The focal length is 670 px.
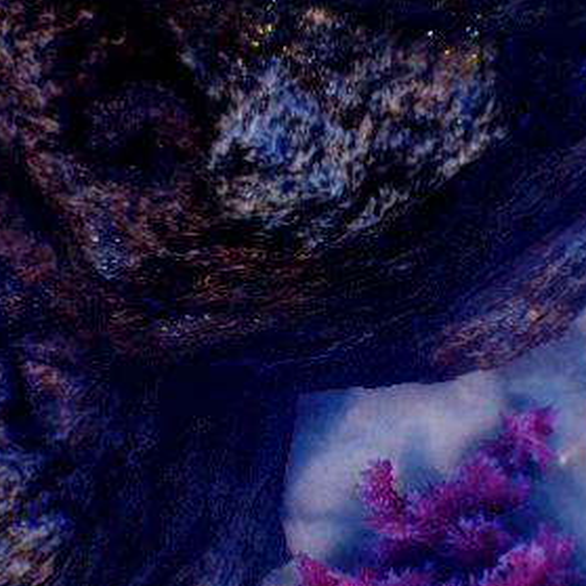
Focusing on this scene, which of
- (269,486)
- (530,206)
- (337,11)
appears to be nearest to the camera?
(337,11)

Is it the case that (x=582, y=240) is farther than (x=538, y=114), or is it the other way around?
(x=582, y=240)

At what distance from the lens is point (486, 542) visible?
2937 mm

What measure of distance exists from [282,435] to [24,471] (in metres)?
1.92

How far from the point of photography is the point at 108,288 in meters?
2.24

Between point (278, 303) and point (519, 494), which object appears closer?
point (278, 303)

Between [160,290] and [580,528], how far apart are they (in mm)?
2476

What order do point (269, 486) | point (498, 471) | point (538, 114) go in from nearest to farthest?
point (538, 114)
point (498, 471)
point (269, 486)

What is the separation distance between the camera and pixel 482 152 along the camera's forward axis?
1.83 m

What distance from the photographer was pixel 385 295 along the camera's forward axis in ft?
7.87

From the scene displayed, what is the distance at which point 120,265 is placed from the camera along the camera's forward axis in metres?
2.13

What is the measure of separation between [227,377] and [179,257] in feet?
3.97

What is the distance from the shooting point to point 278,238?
5.89 ft

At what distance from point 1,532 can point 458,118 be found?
6.38 ft

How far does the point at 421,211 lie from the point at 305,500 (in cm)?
249

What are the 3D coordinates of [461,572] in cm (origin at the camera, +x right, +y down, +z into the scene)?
(84, 139, 331)

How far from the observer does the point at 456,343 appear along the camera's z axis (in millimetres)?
3962

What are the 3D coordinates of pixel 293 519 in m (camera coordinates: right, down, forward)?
(0.01, 1.28, 3.79)

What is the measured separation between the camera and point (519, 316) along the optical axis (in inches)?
157

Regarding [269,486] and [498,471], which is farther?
[269,486]

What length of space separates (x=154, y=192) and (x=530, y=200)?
1561 mm

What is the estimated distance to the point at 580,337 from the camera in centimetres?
404

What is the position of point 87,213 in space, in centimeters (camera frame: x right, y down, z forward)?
(-62, -24, 206)
